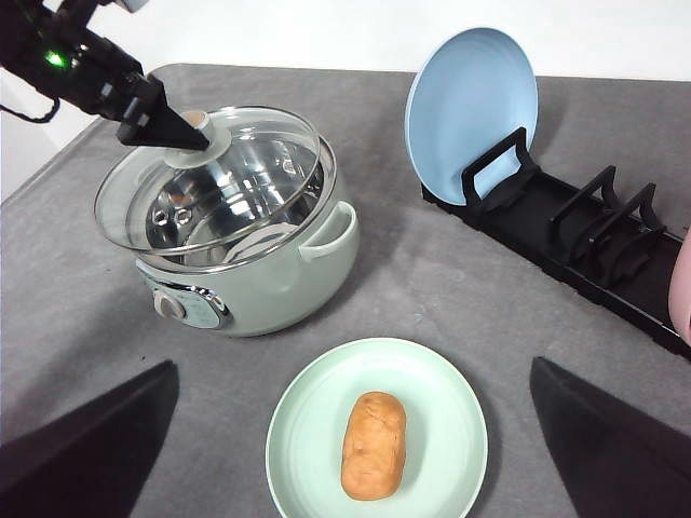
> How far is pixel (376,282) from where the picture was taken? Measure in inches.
22.9 inches
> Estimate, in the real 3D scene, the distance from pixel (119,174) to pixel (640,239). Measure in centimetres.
56.9 centimetres
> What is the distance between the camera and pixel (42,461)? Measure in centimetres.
7.6 centimetres
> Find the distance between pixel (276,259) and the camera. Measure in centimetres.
46.7 centimetres
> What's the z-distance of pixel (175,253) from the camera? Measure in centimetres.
46.6 centimetres
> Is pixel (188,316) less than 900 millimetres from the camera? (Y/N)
Y
